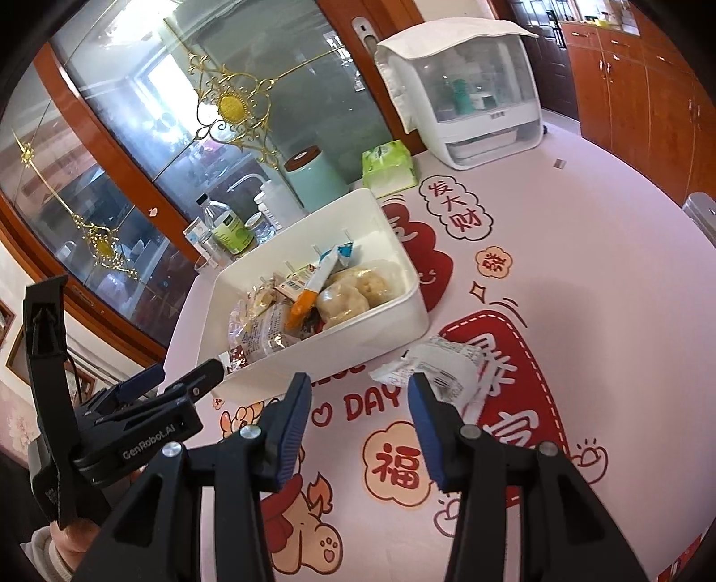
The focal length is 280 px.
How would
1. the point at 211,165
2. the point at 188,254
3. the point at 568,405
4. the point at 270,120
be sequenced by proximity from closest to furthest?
the point at 568,405, the point at 270,120, the point at 211,165, the point at 188,254

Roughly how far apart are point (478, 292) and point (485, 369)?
10.1cm

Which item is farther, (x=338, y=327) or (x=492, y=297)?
(x=492, y=297)

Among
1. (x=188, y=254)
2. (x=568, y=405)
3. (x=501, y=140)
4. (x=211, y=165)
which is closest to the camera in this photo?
(x=568, y=405)

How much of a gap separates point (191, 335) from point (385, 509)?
57.9 centimetres

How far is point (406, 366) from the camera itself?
23.4cm

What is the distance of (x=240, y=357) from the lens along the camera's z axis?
0.351m

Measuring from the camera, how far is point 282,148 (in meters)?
0.570

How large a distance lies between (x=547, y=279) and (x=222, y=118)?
2.351 ft

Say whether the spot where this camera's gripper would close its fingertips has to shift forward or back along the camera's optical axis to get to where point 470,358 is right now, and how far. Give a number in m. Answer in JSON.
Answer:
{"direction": "forward", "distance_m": 0.090}

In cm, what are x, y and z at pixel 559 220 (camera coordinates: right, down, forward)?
(29.1, -12.7, 30.5)

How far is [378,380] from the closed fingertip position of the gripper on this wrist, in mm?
127

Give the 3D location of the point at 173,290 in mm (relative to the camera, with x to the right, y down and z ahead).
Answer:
(-1166, -112, 1430)

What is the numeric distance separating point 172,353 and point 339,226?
529mm

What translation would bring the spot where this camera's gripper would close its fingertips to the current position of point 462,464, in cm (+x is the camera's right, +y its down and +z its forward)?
(3.0, 0.9, -6.2)

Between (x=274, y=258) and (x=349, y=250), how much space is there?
13.9 centimetres

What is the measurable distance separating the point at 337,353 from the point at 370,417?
0.080 m

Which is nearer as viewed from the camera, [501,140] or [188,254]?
[501,140]

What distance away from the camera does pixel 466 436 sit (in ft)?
0.240

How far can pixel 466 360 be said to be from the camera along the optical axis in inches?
8.57

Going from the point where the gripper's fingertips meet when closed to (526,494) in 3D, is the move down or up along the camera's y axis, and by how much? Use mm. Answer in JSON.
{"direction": "down", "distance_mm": 19}

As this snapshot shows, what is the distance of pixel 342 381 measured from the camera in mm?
325

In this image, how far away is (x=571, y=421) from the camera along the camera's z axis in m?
0.183

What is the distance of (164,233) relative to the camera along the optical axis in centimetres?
63.9

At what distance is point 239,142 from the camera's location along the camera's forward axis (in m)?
0.529

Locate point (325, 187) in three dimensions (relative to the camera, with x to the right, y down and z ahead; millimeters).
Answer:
(-73, -260, 548)

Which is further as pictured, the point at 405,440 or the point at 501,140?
the point at 501,140
